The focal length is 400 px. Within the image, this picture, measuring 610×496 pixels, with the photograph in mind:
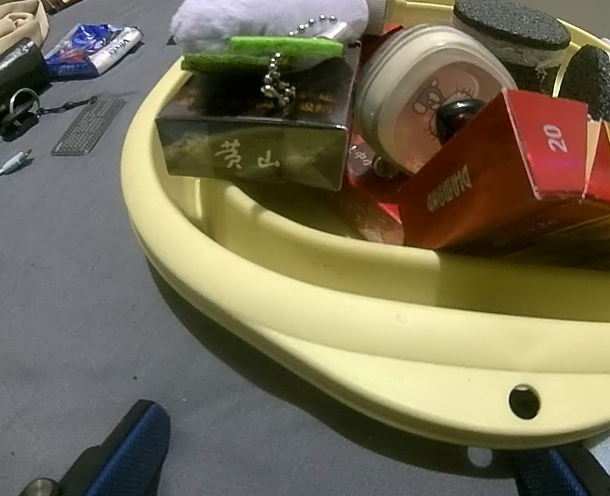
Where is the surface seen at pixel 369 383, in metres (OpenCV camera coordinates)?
(0.012, 0.025, 0.072)

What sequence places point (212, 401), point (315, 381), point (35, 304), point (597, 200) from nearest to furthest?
point (597, 200) < point (315, 381) < point (212, 401) < point (35, 304)

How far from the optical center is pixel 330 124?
88mm

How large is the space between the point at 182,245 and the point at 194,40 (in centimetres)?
5.6

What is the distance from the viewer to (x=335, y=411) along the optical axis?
0.099 m

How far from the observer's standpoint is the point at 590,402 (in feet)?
0.204

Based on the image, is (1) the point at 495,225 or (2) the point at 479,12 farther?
(2) the point at 479,12

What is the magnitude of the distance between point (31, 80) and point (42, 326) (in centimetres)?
20.0

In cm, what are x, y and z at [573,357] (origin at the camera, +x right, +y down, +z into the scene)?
(5.5, 2.1, 6.7)

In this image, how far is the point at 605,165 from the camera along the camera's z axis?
0.062 meters

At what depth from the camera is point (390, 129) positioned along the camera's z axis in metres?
0.100

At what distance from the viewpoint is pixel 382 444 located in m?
0.093

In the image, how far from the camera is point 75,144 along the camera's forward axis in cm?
18.3

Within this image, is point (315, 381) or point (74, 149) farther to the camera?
point (74, 149)

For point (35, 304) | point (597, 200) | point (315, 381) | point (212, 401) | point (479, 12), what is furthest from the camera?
point (479, 12)

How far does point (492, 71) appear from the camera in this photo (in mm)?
91

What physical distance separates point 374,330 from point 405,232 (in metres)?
0.038

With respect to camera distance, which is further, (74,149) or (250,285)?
(74,149)

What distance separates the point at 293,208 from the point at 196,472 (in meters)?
0.080

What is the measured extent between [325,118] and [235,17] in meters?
0.040

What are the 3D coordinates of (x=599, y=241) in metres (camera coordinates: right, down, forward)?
(0.066, -0.004, 0.074)

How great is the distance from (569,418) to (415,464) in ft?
0.141

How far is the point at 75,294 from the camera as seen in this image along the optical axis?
12.5cm
